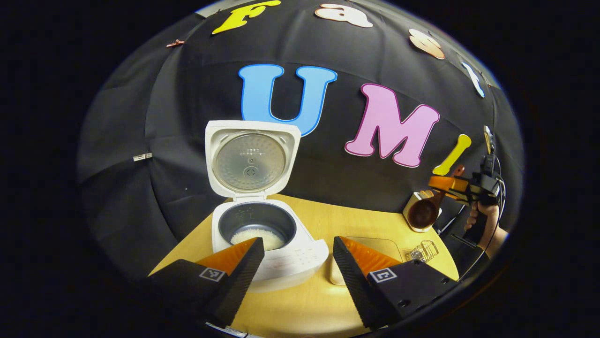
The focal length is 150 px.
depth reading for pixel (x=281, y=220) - 43.9 centimeters
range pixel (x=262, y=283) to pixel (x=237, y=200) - 30.2 centimeters
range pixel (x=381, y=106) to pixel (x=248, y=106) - 46.5 centimeters
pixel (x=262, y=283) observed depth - 19.1 centimeters
